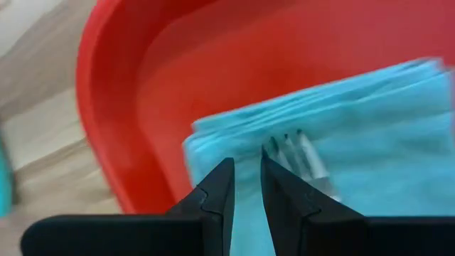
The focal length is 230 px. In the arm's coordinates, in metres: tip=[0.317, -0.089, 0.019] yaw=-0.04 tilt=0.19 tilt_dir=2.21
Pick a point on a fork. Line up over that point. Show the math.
Fork: pixel (298, 153)
Going straight down, the gripper lands at: (250, 164)
Error right in the image ≈ 0.023 m
Error up in the image ≈ 0.007 m
Image right, in the arm's axes = (cos(yaw), sin(yaw)) = (cos(-0.04), sin(-0.04)) = (0.999, -0.040)
Image up, in the arm's axes = (-sin(yaw), cos(yaw)) = (0.040, 0.999)
Move = error right × image right + error up × image up = 0.023 × (0.999, -0.040) + 0.007 × (0.040, 0.999) = (0.023, 0.006) m
Target = tip + move = (0.317, -0.089) + (0.023, 0.006) = (0.340, -0.083) m
Distance to move = √(0.023² + 0.006²) = 0.024 m
Lined up already (within 0.02 m)? 0.024 ≥ 0.02, so no
